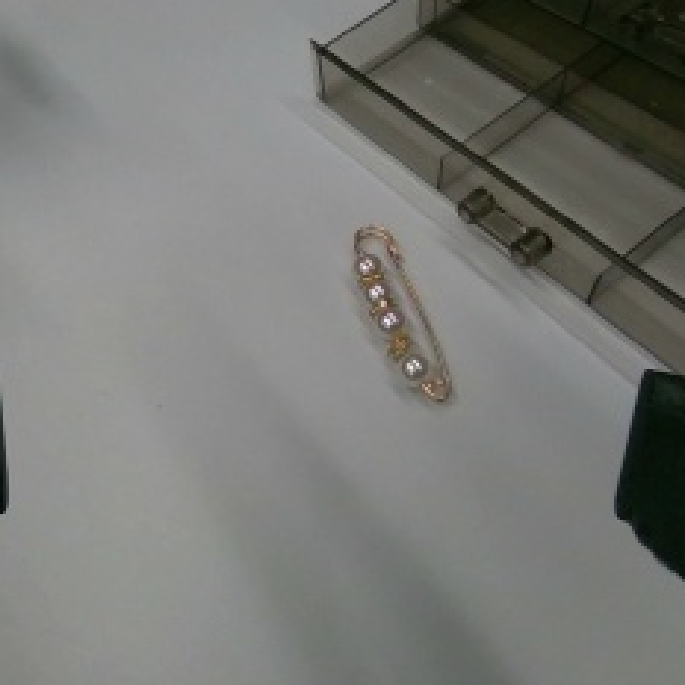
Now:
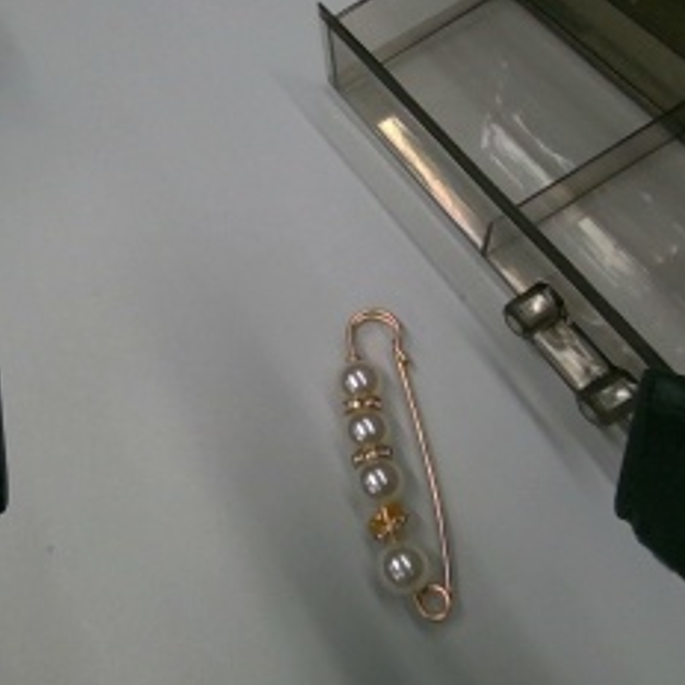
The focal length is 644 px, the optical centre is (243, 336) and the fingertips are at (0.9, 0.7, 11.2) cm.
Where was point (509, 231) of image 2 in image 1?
[455, 167]
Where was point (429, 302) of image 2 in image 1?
[407, 222]
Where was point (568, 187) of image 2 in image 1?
[487, 139]
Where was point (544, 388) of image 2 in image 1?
[491, 261]
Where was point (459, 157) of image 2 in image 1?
[417, 119]
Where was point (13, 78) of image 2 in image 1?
[79, 114]
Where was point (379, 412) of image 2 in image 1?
[385, 282]
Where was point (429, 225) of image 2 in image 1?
[400, 177]
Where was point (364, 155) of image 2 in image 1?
[350, 141]
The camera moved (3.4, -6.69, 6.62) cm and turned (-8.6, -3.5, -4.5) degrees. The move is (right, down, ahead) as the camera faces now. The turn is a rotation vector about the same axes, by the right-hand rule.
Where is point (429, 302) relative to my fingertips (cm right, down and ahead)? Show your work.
Match in image 1: (407, 222)
Lens distortion: small
Without the rotation = (407, 222) rotated by (8.6, 3.5, 4.5) degrees = (470, 132)
Shift in y = 132 - 302 = -170 px
Pixels from centre = 132 - 336 = -204 px
Depth = (focal length * move down - pixels from centre * move ahead) / shift = (644 * (-6.69) - (-204) * 6.62) / (-170) = (-4308.36 - (-1350.48)) / (-170) = -2957.88 / (-170) = 17.4 cm
Right of the camera = (x - centre x) * depth / focal length = (429 - 243) * 17.4 / 644 = 5.0 cm
Down from the camera = (y - centre y) * depth / focal length = (302 - 336) * 17.4 / 644 = -0.9 cm
Offset = (right, down, depth) - fingertips = (5.0, -0.9, 17.4) - (0.9, 0.7, 11.2) = (4.1, -1.6, 6.2) cm
Would closing now pinch that exact spot? no
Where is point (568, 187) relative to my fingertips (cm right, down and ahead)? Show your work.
Match in image 1: (487, 139)
Lens distortion: small
Without the rotation = (487, 139) rotated by (8.6, 3.5, 4.5) degrees = (569, 44)
Shift in y = 44 - 187 = -143 px
Pixels from centre = 44 - 336 = -292 px
Depth = (focal length * move down - pixels from centre * move ahead) / shift = (644 * (-6.69) - (-292) * 6.62) / (-143) = (-4308.36 - (-1933.04)) / (-143) = -2375.32 / (-143) = 16.6 cm
Right of the camera = (x - centre x) * depth / focal length = (568 - 243) * 16.6 / 644 = 8.4 cm
Down from the camera = (y - centre y) * depth / focal length = (187 - 336) * 16.6 / 644 = -3.8 cm
Offset = (right, down, depth) - fingertips = (8.4, -3.8, 16.6) - (0.9, 0.7, 11.2) = (7.5, -4.5, 5.4) cm
Would closing now pinch that exact spot? no
